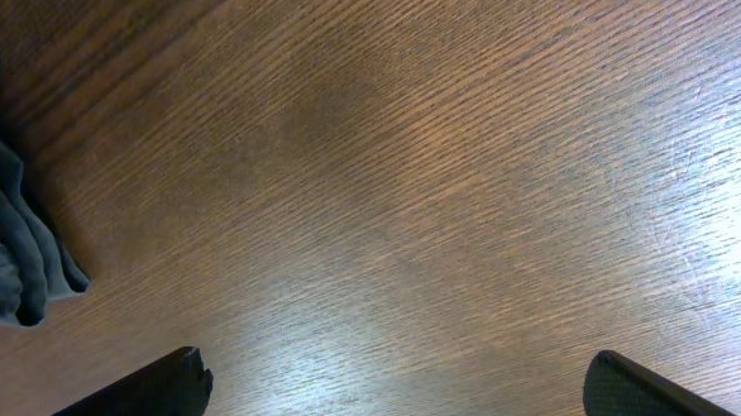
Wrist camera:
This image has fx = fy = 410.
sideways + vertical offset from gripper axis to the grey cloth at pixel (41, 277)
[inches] 7.8 inches to the left, then 2.0 inches down
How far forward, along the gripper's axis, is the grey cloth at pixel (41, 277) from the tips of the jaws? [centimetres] 11.9 centimetres
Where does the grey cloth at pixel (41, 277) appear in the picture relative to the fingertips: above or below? above
